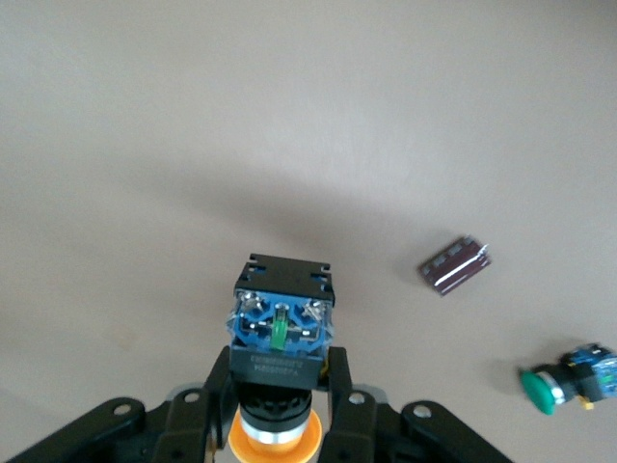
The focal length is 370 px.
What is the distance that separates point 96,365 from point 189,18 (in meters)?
0.335

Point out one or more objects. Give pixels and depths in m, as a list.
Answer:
- yellow button (281, 323): 0.134 m
- dark red cylinder (455, 267): 0.314 m
- green-capped button (569, 378): 0.328 m

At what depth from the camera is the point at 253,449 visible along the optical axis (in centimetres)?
15.0

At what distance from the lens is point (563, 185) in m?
0.323

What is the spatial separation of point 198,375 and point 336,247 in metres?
0.186

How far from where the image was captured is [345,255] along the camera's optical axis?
0.339m

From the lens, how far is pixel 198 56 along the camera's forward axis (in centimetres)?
31.8

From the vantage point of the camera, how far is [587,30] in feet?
0.995

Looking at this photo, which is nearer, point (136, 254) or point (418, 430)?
point (418, 430)

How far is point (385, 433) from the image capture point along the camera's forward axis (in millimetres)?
107

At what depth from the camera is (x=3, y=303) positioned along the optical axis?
360 mm

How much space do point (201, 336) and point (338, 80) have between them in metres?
0.265

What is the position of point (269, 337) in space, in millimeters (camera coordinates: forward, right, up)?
(137, -15, -38)

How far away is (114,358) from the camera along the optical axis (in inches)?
14.35

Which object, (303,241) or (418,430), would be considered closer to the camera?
(418,430)

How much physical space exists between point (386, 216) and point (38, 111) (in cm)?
32.5

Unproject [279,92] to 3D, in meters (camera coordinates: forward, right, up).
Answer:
(0.320, -0.027, 0.121)

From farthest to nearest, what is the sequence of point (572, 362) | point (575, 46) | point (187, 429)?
1. point (572, 362)
2. point (575, 46)
3. point (187, 429)
